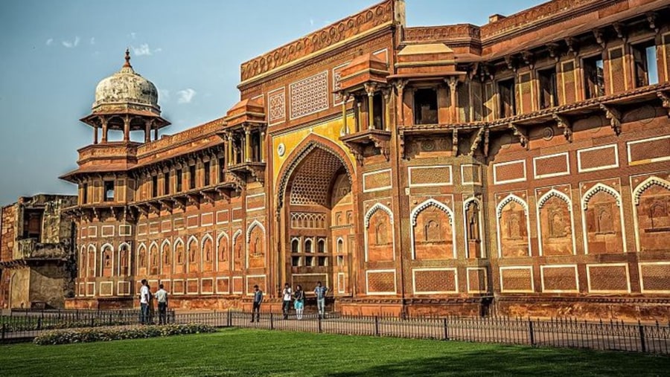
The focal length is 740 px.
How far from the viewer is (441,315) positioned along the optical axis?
2152cm

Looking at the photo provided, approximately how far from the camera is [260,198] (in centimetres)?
2880

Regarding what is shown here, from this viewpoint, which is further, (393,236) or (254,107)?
(254,107)

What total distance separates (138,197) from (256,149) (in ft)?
42.4

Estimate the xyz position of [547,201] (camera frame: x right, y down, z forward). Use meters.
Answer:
(6.05, 0.36, 20.97)

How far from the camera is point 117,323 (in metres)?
23.2

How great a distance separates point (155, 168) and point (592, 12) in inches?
961

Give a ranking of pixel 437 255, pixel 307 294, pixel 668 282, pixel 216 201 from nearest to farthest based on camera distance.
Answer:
1. pixel 668 282
2. pixel 437 255
3. pixel 307 294
4. pixel 216 201

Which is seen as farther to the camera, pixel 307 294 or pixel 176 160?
pixel 176 160

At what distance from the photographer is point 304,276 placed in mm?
28062

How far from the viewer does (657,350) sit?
12.6m

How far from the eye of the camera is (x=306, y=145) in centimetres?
2644

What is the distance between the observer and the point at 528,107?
21.5 meters

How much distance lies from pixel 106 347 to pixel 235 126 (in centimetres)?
1374

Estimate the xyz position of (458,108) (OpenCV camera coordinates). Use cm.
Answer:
(374, -243, 2223)

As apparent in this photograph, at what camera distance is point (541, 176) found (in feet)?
69.4

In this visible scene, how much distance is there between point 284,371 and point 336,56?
636 inches

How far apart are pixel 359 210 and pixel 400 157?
7.71ft

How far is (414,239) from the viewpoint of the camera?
22250mm

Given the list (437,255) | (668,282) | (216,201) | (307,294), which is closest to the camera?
(668,282)

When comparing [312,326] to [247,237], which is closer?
[312,326]

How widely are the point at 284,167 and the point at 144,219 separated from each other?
14618 mm

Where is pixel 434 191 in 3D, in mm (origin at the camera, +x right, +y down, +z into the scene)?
(3006, 90, 22281)
